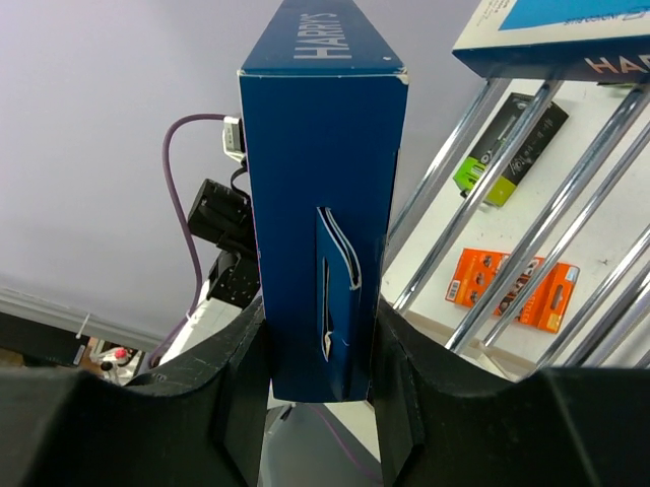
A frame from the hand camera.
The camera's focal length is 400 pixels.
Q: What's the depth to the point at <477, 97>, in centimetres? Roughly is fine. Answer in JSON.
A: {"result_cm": 29}
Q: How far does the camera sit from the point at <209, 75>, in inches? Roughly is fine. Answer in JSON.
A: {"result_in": 28}
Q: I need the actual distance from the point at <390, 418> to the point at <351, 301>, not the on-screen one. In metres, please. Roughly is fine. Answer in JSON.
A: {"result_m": 0.03}
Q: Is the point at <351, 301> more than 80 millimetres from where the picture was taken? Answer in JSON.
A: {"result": true}
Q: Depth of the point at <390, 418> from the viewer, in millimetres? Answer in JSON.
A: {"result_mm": 92}
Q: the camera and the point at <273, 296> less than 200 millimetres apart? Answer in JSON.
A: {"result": true}
